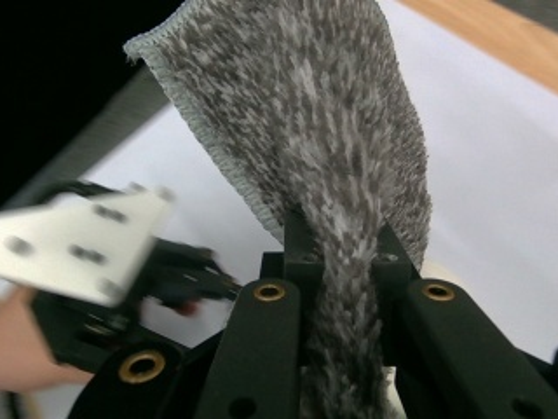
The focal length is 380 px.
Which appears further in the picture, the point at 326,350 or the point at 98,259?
the point at 98,259

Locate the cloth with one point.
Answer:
(332,112)

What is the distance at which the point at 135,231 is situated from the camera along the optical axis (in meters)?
0.17

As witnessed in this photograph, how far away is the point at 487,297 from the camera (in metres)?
0.26

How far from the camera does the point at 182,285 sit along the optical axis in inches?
8.80

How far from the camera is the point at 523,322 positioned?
24.6 cm

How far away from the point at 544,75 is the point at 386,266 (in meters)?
0.34

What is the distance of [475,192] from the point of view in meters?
0.29

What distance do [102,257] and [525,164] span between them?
0.30m

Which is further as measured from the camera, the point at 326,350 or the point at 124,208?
the point at 124,208

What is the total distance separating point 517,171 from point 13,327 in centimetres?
35.3

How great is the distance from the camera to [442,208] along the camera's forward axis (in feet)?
0.96

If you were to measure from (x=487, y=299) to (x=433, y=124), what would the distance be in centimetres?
15.0

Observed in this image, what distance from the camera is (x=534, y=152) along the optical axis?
283 mm

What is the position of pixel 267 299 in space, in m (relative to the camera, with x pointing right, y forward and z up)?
(-0.002, 0.072, -0.017)

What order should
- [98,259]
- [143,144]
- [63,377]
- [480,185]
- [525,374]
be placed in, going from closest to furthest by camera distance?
[525,374] → [98,259] → [63,377] → [480,185] → [143,144]

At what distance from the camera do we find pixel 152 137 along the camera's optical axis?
0.41 m

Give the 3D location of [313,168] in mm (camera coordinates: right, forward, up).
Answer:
(8, 92, 10)
